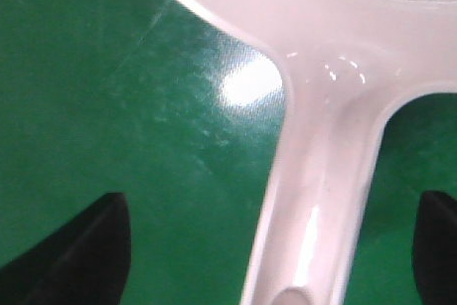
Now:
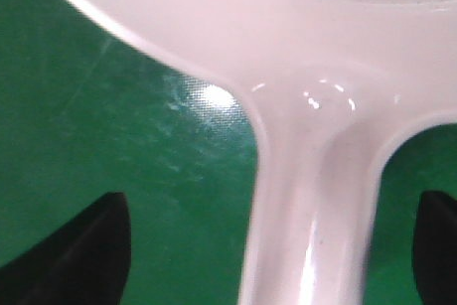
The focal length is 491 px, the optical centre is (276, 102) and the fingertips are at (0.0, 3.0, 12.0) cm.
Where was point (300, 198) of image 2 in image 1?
[314, 154]
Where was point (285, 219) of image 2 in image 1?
[301, 168]
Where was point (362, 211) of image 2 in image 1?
[364, 163]
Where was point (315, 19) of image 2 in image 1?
[341, 7]
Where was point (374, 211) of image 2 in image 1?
[373, 163]
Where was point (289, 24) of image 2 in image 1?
[319, 9]
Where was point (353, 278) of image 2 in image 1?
[351, 218]
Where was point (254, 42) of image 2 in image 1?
[290, 20]
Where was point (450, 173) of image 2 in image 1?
[447, 154]
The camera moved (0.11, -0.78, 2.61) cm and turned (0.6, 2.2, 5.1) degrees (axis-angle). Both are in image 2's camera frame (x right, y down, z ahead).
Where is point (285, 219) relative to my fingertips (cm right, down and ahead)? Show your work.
Match in image 1: (301, 168)
Lens distortion: small
With the camera's turn undone = (301, 168) rotated by (-0.6, -2.2, -5.1) degrees = (288, 171)
Shift in y = 171 - 219 = -48 px
Pixels from centre = 171 - 102 = 69 px
Depth = (focal length × move down - pixels from centre × move ahead) / shift = (491 × (-0.78) - 69 × 2.61) / (-48) = (-382.98 - 180.09) / (-48) = -563.07 / (-48) = 11.7 cm
Right of the camera = (x - centre x) × depth / focal length = (285 - 276) × 11.7 / 491 = 0.2 cm
Down from the camera = (y - centre y) × depth / focal length = (219 - 102) × 11.7 / 491 = 2.8 cm
From the fingertips = (right, down, depth) - fingertips = (0.2, 2.8, 11.7) - (0.0, 3.0, 12.0) = (0.2, -0.2, -0.3) cm
Between the fingers? yes
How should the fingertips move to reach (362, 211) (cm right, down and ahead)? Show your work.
Match in image 1: (364, 163)
Lens distortion: small
With the camera's turn undone = (364, 163) rotated by (-0.6, -2.2, -5.1) degrees = (350, 161)
Shift in y = 161 - 211 = -50 px
Pixels from centre = 161 - 102 = 59 px
Depth = (focal length × move down - pixels from centre × move ahead) / shift = (491 × (-0.78) - 59 × 2.61) / (-50) = (-382.98 - 153.99) / (-50) = -536.97 / (-50) = 10.7 cm
Right of the camera = (x - centre x) × depth / focal length = (362 - 276) × 10.7 / 491 = 1.9 cm
Down from the camera = (y - centre y) × depth / focal length = (211 - 102) × 10.7 / 491 = 2.4 cm
From the fingertips = (right, down, depth) - fingertips = (1.9, 2.4, 10.7) - (0.0, 3.0, 12.0) = (1.9, -0.6, -1.3) cm
Between the fingers? maybe
